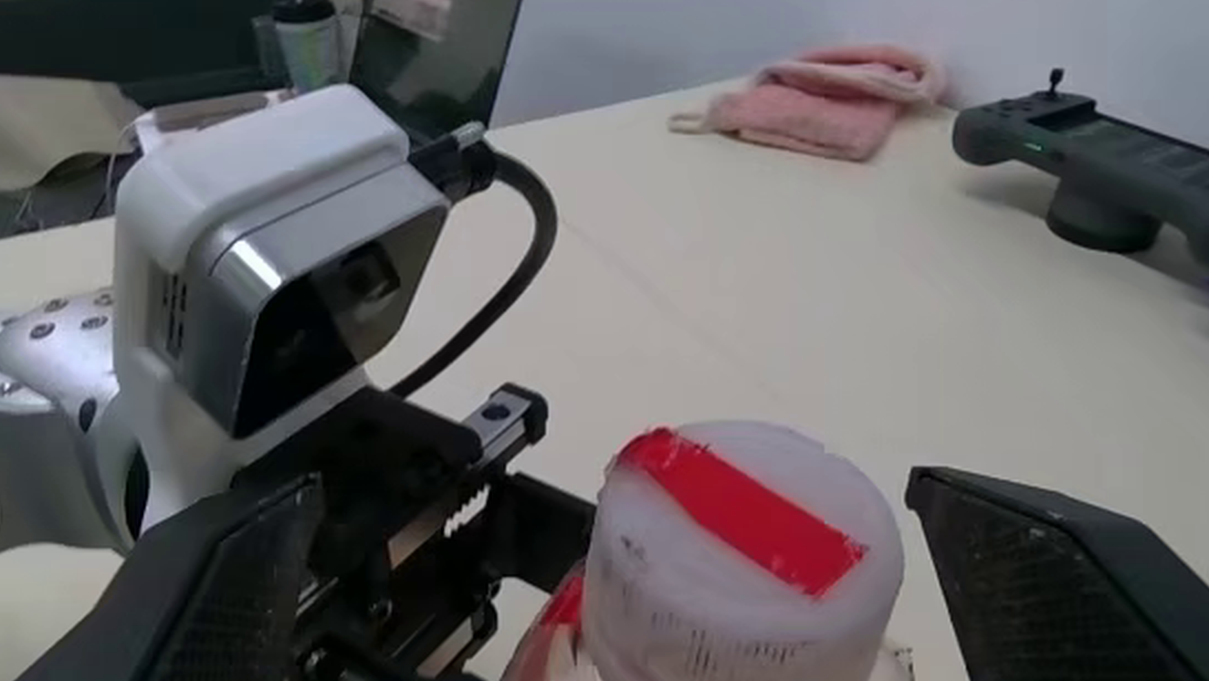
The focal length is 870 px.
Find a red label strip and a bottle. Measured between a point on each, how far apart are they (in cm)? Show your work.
Red label strip: pixel (765, 527), depth ≈ 10.5 cm
Bottle: pixel (715, 651), depth ≈ 10.0 cm
Difference in the image plane ≈ 1.5 cm
Depth difference = 10.5 - 10.0 = 0.5 cm
Distance = √(difference in the image plane² + depth difference²) = √(1.5² + 0.5²) = 1.6 cm
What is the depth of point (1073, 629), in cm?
7.4
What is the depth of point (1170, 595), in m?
0.07
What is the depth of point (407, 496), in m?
0.16
